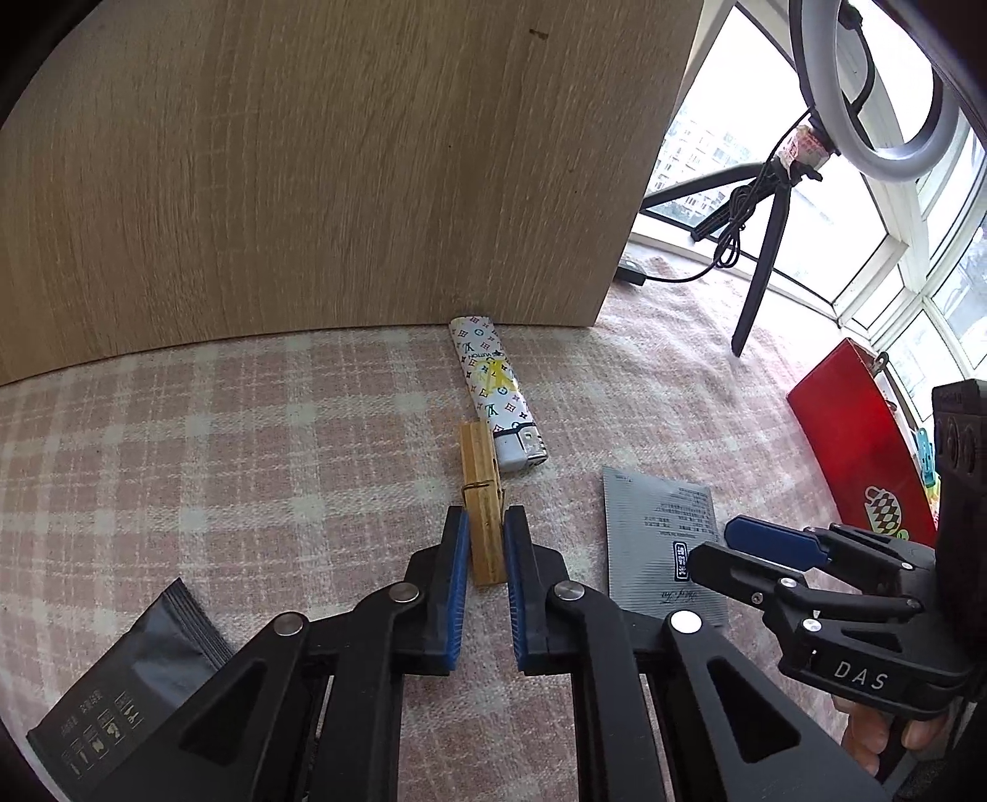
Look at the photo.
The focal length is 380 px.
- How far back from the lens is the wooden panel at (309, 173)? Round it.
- Close to 11 cm.
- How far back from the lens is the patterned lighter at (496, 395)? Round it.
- Close to 16 cm.
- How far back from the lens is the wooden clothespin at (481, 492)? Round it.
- Close to 13 cm.
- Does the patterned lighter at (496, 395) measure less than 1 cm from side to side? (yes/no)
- no
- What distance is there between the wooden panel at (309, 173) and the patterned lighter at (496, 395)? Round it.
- About 12 cm, straight-line.
